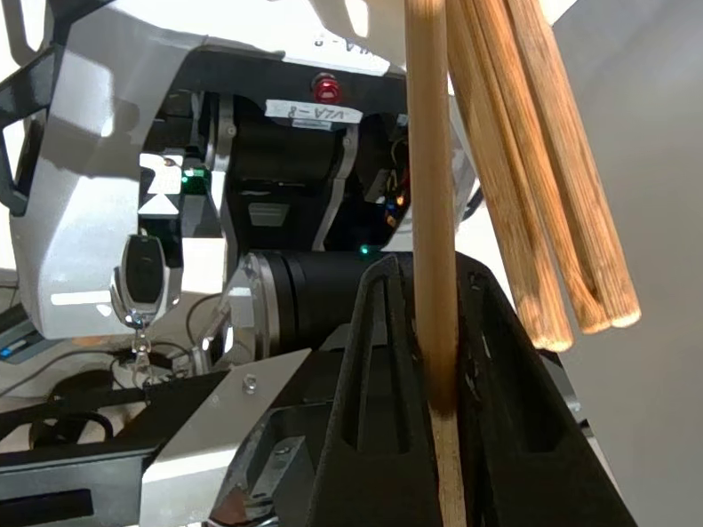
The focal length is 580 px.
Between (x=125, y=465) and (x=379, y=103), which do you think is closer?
(x=125, y=465)

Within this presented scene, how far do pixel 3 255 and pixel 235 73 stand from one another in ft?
2.216

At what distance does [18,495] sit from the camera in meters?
0.333

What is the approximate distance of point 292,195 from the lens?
0.719 meters

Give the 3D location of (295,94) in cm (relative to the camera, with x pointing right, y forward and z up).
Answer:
(-5.3, 55.4, 15.8)

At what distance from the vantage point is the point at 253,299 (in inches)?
17.98

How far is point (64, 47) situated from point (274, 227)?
32.1 centimetres

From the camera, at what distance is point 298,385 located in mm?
381

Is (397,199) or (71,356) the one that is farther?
(71,356)

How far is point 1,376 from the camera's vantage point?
1288 mm

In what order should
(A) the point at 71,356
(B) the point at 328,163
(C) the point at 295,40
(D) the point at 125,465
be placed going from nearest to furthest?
1. (D) the point at 125,465
2. (C) the point at 295,40
3. (B) the point at 328,163
4. (A) the point at 71,356

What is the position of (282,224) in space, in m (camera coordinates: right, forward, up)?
(-0.089, 0.749, 0.049)

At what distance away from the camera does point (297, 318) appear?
1.458 ft

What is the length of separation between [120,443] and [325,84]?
0.359m

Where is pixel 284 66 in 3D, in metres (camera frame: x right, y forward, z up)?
(-0.059, 0.524, 0.174)

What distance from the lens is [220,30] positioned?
1.574 ft

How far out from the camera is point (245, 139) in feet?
2.114

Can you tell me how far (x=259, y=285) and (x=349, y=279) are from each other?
0.071 metres

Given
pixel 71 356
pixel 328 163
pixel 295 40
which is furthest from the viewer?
pixel 71 356

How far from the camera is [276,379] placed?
38.0cm

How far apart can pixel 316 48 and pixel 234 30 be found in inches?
2.81

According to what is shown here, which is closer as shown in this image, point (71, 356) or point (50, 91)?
point (50, 91)

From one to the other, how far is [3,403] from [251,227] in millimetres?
1033
